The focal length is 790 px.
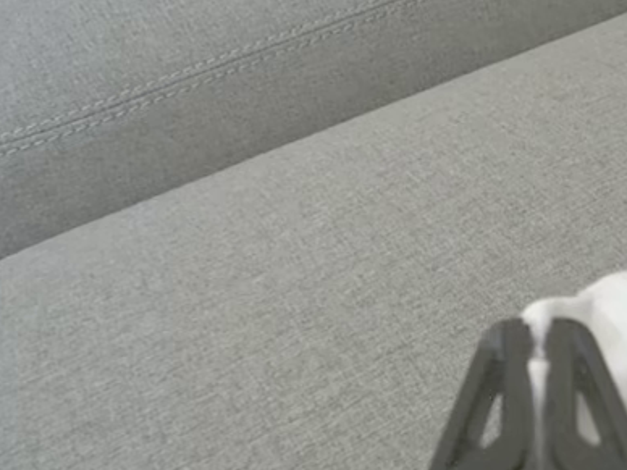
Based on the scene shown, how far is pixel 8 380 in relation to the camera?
0.27 meters

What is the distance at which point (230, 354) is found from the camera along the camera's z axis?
0.25m

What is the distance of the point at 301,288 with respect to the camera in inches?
10.23

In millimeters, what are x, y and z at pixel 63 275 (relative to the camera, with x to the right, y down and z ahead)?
(-83, 15, 305)

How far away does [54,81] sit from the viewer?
0.44 m

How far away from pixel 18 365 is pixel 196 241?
0.220 feet

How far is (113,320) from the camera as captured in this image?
275 mm

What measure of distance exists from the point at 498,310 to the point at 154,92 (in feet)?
0.86

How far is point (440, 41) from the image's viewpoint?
1.489 feet

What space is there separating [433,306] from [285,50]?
0.24 metres

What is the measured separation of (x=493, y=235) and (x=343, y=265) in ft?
0.16

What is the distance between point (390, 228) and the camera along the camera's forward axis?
270mm

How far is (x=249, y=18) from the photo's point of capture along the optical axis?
0.45 meters

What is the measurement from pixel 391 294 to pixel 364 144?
3.70 inches

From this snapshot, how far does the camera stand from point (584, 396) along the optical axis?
0.09m

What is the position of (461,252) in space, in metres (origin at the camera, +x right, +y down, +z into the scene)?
(0.046, 0.006, 0.250)

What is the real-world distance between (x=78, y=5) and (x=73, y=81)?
4.8 centimetres

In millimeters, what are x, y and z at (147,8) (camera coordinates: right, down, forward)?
(-82, -117, 452)
